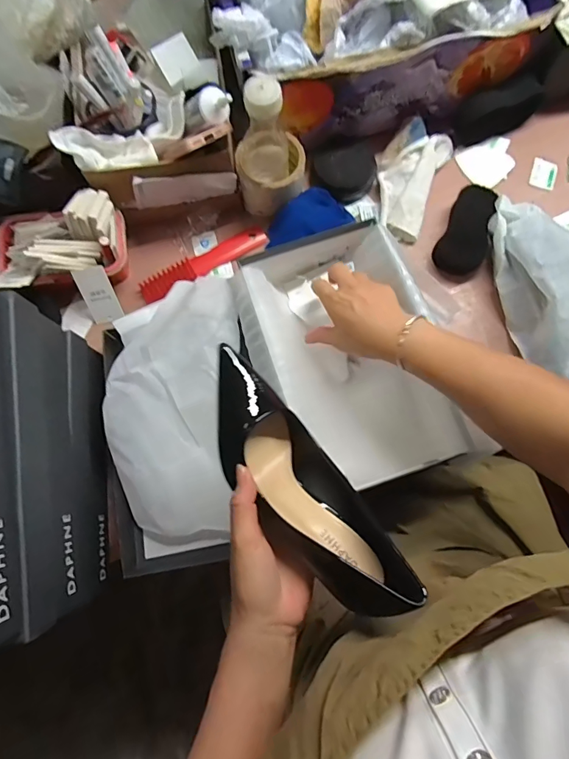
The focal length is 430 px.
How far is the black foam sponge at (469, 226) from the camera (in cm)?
59.8
